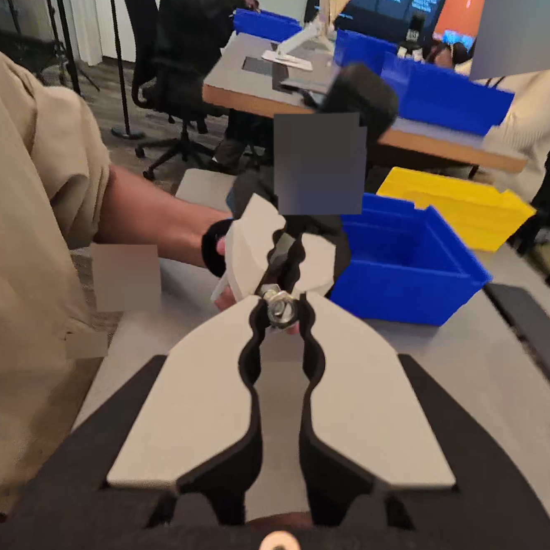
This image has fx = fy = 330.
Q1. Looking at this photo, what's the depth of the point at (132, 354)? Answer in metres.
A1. roughly 0.360 metres

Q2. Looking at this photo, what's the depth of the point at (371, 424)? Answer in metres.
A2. roughly 0.069 metres

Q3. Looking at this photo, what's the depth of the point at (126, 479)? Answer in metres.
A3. roughly 0.058 metres

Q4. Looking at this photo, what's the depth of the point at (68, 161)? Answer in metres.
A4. roughly 0.381 metres

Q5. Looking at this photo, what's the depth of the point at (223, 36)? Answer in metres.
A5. roughly 1.958 metres

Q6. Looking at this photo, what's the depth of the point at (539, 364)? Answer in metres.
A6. roughly 0.483 metres

